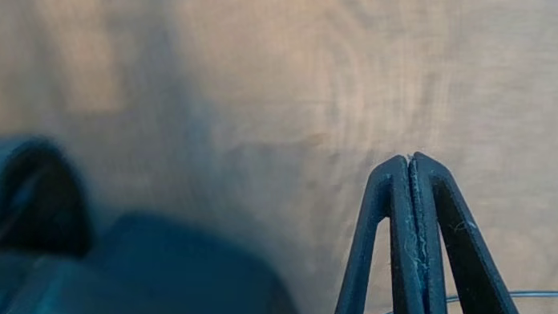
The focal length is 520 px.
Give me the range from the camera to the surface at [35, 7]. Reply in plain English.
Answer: The surface at [35, 7] has a depth from the camera of 18 inches.
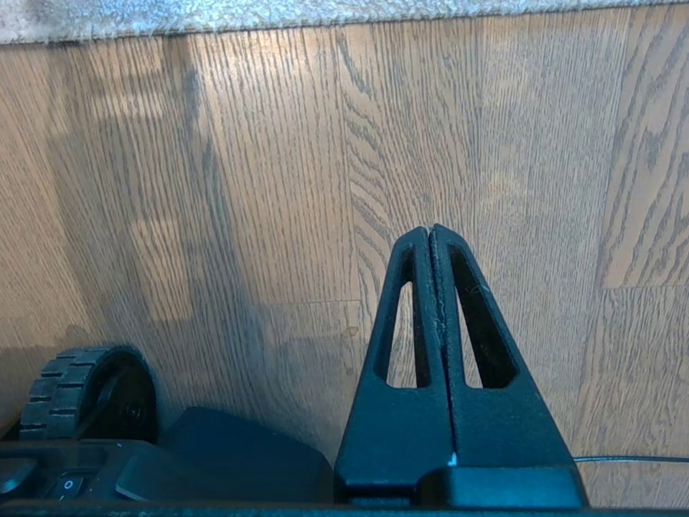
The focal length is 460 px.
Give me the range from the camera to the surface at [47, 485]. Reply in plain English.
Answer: The surface at [47, 485] has a depth from the camera of 14 inches.
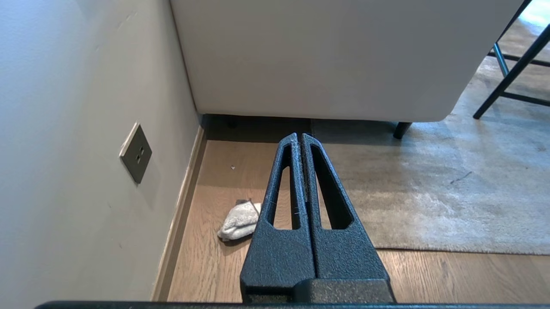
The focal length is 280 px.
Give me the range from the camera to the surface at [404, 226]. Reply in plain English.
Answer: The surface at [404, 226] has a depth from the camera of 33 inches.
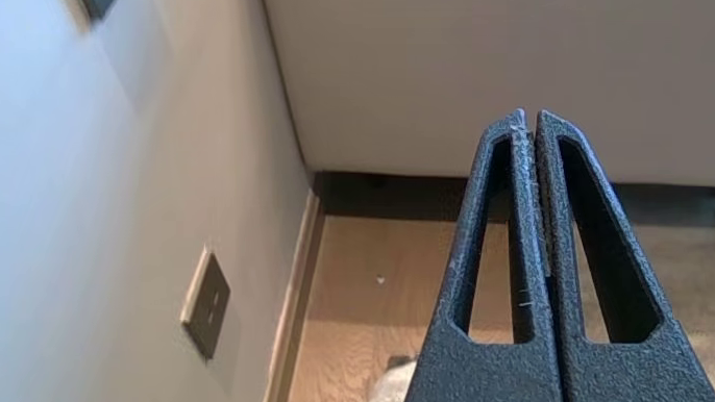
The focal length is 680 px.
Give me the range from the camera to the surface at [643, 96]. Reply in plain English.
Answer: The surface at [643, 96] has a depth from the camera of 35 inches.
